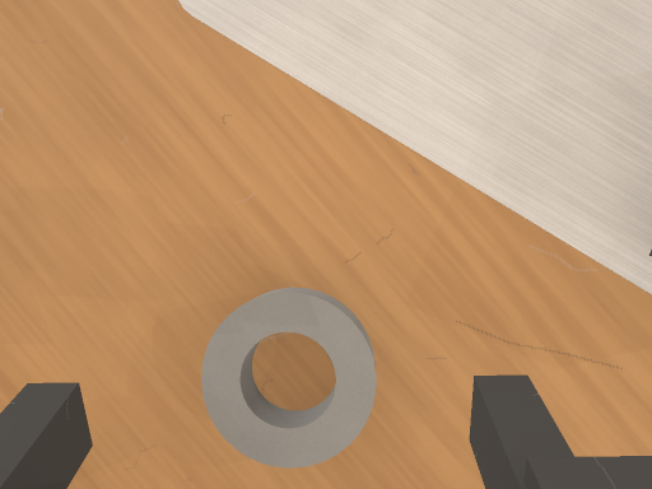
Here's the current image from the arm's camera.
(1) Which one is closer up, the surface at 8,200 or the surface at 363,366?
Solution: the surface at 363,366
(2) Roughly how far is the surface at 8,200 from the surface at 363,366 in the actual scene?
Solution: 147 mm
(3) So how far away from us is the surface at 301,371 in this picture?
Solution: 201 mm
